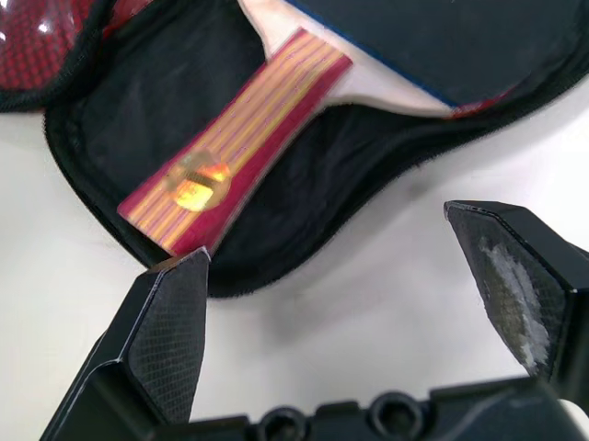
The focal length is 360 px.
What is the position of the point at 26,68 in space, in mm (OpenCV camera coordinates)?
(-111, -64, 151)

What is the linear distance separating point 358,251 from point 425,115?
58 mm

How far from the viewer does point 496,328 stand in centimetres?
8.3

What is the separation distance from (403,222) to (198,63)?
105 mm

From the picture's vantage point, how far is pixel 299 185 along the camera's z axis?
137 millimetres

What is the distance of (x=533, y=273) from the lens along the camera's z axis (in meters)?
0.065

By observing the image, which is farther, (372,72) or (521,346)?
(372,72)

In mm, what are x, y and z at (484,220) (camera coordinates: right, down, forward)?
(44, 0, 81)

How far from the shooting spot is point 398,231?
13.0 cm

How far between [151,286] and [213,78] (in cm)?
10.2

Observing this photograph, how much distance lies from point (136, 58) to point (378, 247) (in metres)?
0.128

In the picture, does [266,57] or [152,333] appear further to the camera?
[266,57]

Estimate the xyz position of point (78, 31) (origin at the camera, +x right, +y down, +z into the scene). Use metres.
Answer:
(-0.085, -0.076, 0.145)

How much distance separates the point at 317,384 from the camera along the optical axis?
11.8cm

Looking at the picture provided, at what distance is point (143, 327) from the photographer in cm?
6.5

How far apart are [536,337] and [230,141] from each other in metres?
0.102

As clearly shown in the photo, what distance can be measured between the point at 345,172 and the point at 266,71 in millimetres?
48

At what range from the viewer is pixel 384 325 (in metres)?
0.123

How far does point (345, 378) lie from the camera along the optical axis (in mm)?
118

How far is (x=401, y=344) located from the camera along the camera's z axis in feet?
0.398

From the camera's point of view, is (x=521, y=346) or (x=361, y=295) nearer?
(x=521, y=346)
